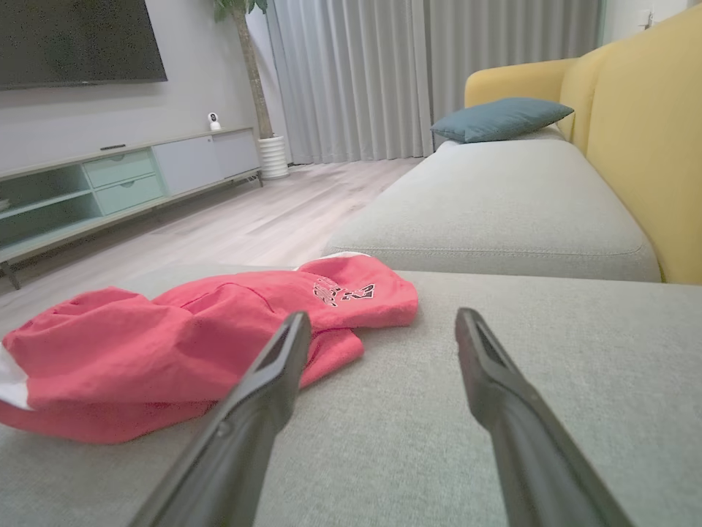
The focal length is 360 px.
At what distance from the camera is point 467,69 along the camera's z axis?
3306 mm

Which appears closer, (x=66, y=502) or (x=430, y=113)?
(x=66, y=502)

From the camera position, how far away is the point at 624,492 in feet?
0.48

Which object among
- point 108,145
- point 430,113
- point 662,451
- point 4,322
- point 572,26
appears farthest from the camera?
point 430,113

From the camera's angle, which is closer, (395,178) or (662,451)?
(662,451)

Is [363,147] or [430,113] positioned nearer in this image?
[430,113]

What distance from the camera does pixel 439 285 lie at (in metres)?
0.38

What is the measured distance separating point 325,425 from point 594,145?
4.227 ft

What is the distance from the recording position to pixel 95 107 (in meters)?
2.34

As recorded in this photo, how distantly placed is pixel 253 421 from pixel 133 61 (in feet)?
10.07

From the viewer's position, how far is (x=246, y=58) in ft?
11.10

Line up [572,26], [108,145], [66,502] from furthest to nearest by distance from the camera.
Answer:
[572,26] > [108,145] > [66,502]

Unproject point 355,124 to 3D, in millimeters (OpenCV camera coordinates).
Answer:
(56, -1441, 3887)

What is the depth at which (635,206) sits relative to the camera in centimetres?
64.4

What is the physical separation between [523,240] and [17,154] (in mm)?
2521

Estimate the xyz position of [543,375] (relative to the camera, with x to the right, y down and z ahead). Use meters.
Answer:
(0.125, 0.073, 0.220)

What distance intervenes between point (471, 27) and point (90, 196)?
10.424ft

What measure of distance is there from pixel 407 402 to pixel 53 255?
2.61m

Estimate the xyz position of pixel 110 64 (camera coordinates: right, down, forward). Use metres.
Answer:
(-1.459, -1.211, 2.341)

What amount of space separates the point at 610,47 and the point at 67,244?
297.2cm

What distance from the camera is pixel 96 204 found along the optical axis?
2.08 meters

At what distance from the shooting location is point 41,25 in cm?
199.9

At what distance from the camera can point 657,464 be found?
0.15 meters
